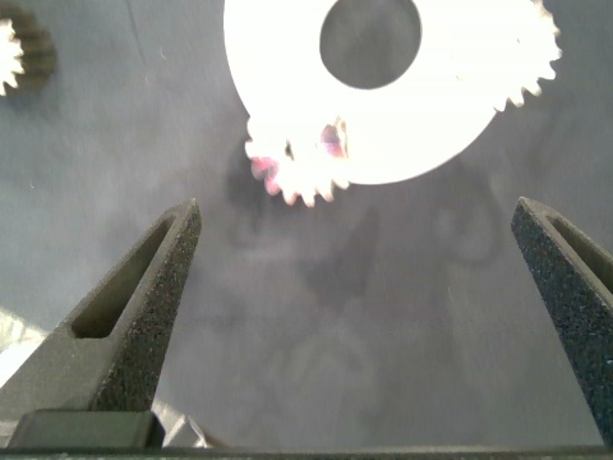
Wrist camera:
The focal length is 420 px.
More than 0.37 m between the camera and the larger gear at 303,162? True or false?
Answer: false
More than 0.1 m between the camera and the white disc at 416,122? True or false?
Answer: true
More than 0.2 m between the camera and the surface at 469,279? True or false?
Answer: true
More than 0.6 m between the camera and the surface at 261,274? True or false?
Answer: false
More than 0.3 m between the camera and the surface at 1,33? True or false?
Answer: false
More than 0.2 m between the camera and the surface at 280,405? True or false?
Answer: true
